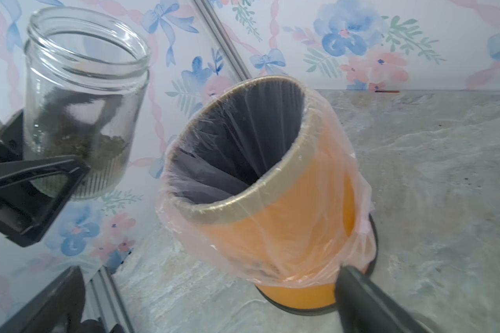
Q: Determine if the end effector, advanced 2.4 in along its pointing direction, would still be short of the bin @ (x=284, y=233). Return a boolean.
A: True
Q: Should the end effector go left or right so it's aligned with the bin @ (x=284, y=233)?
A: Right.
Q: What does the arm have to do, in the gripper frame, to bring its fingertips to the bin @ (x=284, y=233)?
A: Right: 2.9 in / down: 5.3 in / forward: 5.9 in.
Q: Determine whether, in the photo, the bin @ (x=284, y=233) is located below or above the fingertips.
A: Above.
